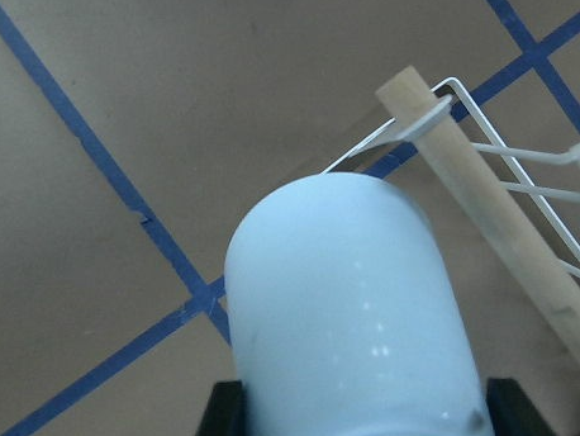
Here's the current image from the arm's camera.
Question: For my depth test, please say which of the surface at (77, 58) and the surface at (395, 423) is the farther object. Use a full sentence.
Answer: Of the pair the surface at (77, 58) and the surface at (395, 423), the one farther out is the surface at (77, 58).

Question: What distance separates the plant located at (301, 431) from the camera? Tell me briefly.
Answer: I don't see the plant anywhere in the frame.

Question: Where in the image do you see the cup, and how far from the camera (in mm)?
Answer: (343, 323), 143 mm

